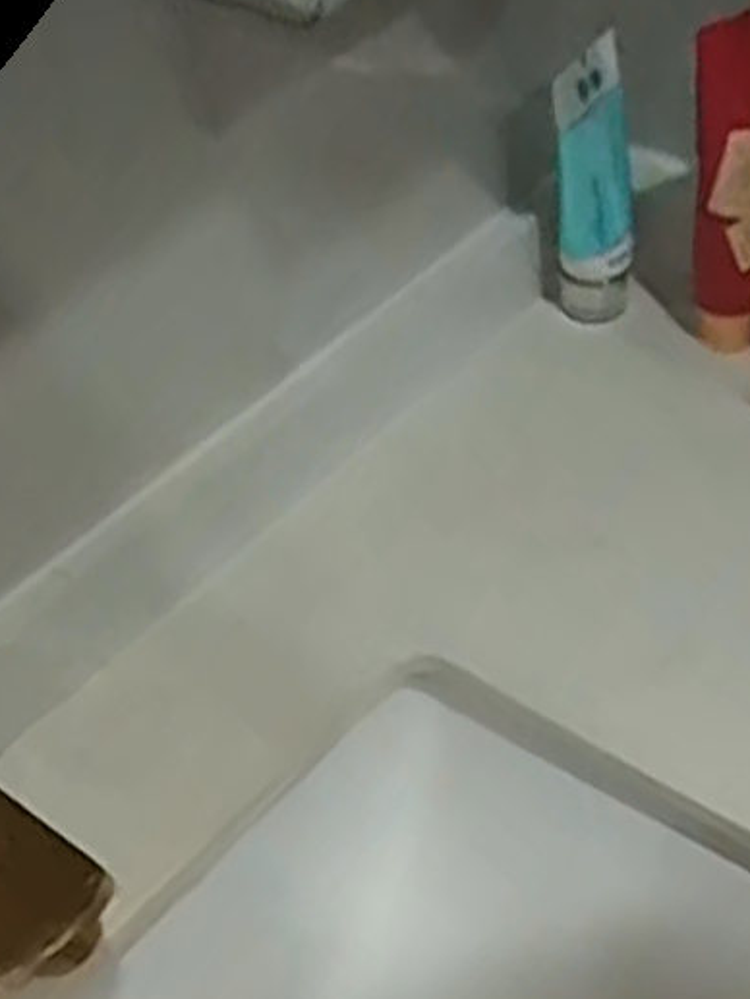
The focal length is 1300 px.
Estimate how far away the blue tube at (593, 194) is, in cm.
64.9
